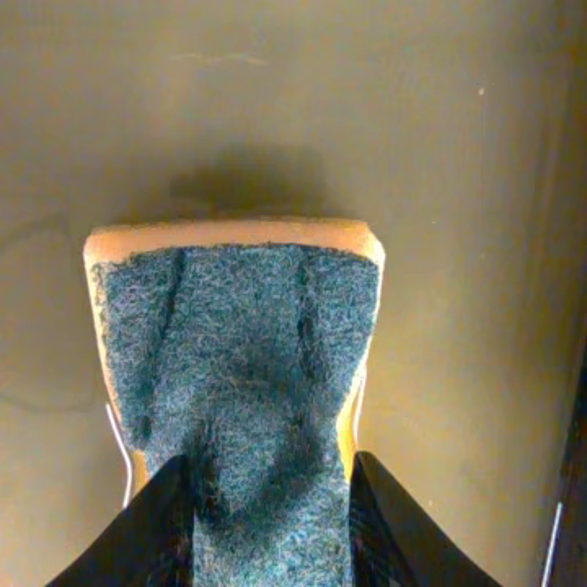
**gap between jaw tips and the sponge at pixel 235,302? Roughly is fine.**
0.03 m

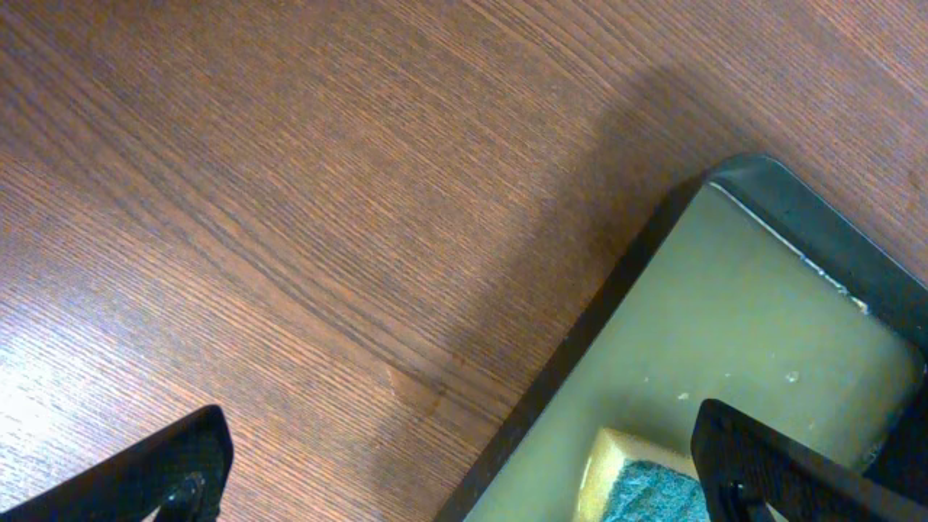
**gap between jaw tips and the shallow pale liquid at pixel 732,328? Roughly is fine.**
0.20 m

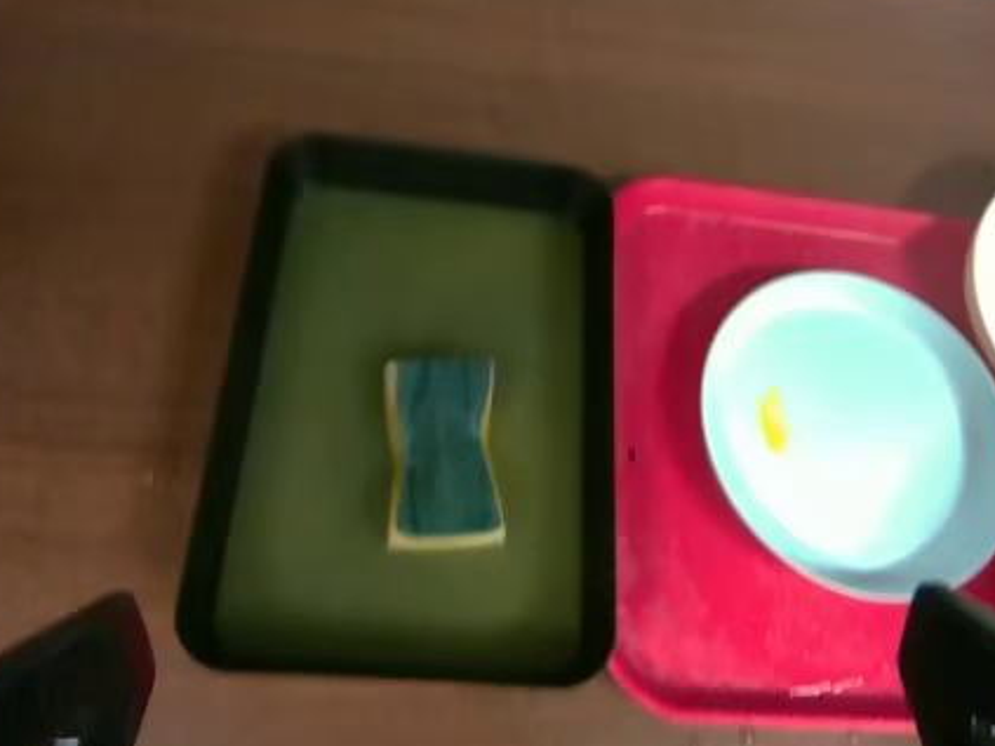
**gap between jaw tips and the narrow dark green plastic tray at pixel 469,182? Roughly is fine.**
0.37 m

